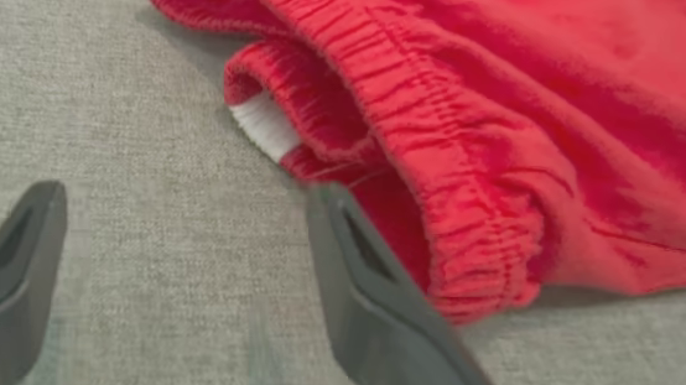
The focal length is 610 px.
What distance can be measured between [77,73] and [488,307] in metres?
0.12

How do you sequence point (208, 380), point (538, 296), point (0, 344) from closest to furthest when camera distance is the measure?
point (0, 344)
point (208, 380)
point (538, 296)

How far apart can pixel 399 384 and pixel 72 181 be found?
0.313 ft

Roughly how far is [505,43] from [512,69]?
0.038 ft

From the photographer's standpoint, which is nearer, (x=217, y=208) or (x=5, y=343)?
(x=5, y=343)

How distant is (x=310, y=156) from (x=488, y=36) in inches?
2.12

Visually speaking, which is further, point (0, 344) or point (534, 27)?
point (534, 27)

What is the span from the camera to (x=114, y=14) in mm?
183

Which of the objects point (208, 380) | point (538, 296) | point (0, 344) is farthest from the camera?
point (538, 296)

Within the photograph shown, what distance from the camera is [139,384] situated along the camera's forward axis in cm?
11.7

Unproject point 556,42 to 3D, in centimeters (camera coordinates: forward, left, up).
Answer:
(17.3, -5.3, 3.8)

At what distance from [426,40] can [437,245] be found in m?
0.05

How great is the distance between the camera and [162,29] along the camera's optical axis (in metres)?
0.19

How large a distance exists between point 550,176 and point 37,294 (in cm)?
11.4

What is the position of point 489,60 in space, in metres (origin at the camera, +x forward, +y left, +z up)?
(0.159, -0.034, 0.032)

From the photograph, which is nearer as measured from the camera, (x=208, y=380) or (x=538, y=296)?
(x=208, y=380)

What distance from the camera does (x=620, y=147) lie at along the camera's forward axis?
0.17 meters

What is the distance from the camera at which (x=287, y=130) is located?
168 millimetres

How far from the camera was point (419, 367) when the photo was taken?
0.08 metres

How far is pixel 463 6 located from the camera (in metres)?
0.17

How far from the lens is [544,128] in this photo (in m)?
0.16

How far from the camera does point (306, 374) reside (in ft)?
0.43

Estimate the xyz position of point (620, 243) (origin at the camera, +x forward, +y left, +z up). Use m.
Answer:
(0.172, -0.066, -0.012)
